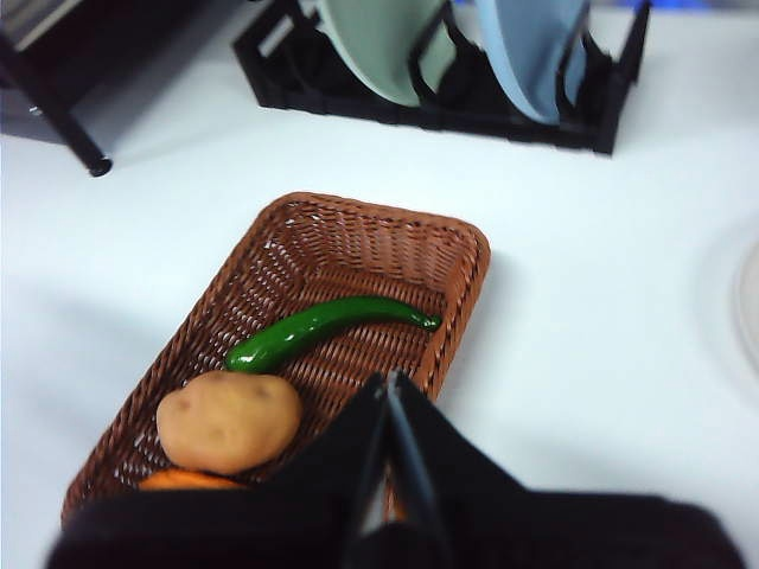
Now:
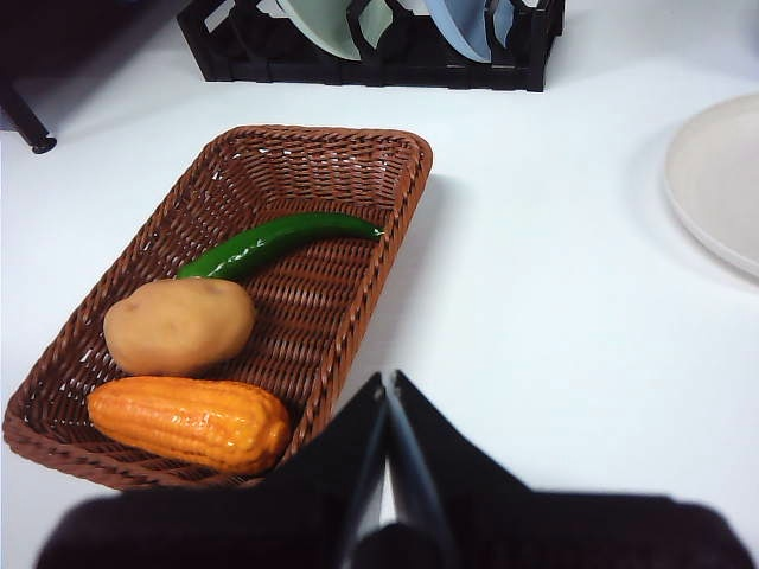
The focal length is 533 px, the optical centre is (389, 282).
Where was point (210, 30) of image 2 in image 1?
[265, 55]
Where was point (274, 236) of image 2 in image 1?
[324, 321]
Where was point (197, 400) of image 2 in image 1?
hidden
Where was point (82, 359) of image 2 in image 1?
[135, 444]
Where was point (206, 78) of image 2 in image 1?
[260, 103]
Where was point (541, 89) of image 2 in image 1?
[609, 152]
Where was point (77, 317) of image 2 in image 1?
[132, 402]
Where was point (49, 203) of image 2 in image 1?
[105, 236]
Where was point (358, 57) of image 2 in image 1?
[417, 102]
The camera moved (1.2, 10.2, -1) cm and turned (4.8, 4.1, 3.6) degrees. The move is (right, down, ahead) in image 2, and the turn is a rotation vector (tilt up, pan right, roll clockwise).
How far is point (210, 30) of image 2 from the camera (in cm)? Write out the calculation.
Same point in image 1: (265, 55)
Lens distortion: small
Corrected for the turn = (265, 55) rotated by (-4.8, -4.1, -3.6) degrees = (216, 111)
Shift in y = 111 - 30 = 81 px
Pixels from centre = 111 - 282 = -171 px
Depth = (focal length × move down - pixels from centre × move ahead) / shift = (533 × 10.2 - (-171) × (-1)) / 81 = (5436.6 - 171) / 81 = 5265.6 / 81 = 65.0 cm
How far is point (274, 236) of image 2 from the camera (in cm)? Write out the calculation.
Same point in image 1: (324, 321)
Lens distortion: small
Corrected for the turn = (324, 321) rotated by (-4.8, -4.1, -3.6) degrees = (288, 372)
Shift in y = 372 - 236 = 136 px
Pixels from centre = 372 - 282 = 90 px
Depth = (focal length × move down - pixels from centre × move ahead) / shift = (533 × 10.2 - 90 × (-1)) / 136 = (5436.6 - (-90)) / 136 = 5526.6 / 136 = 40.6 cm
